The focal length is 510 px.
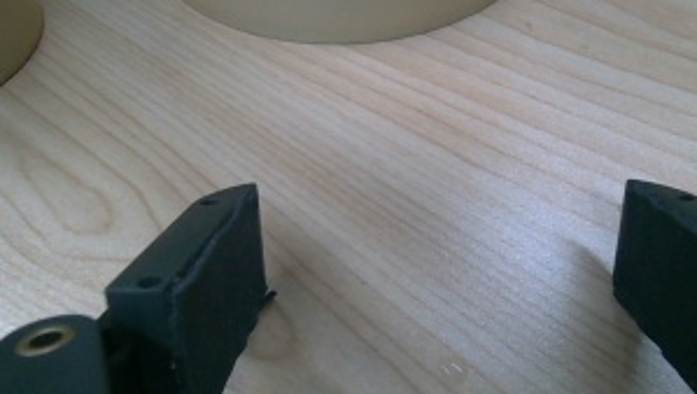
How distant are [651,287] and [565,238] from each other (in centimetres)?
3.1

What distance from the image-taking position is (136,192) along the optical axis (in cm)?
12.2

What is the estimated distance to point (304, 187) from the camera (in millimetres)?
119

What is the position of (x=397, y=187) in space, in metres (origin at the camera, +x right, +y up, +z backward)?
(0.012, 0.002, -0.117)

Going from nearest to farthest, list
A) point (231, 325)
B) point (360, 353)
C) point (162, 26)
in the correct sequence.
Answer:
point (231, 325) → point (360, 353) → point (162, 26)

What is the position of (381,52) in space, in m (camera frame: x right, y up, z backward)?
(0.009, 0.039, -0.136)

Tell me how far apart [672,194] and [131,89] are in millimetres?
127

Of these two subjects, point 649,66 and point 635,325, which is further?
point 649,66

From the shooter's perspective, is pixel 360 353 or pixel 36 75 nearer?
pixel 360 353

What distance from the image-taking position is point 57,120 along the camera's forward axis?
0.13m

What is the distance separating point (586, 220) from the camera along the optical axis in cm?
10.9

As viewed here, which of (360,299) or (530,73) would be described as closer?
(360,299)

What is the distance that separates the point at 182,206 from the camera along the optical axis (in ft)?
0.39

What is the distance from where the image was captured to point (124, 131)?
0.428ft

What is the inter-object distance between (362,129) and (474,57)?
1.49 inches

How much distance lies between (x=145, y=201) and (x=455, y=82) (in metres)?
0.08

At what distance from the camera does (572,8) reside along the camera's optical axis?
0.455 feet

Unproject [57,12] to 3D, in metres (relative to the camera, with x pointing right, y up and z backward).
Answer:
(-0.084, 0.053, -0.152)

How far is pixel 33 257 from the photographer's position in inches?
4.57

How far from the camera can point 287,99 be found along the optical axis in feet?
0.43

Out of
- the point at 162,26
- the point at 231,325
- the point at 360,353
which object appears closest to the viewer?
the point at 231,325

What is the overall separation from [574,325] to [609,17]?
3.57 inches

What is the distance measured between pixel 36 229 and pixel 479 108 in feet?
0.35
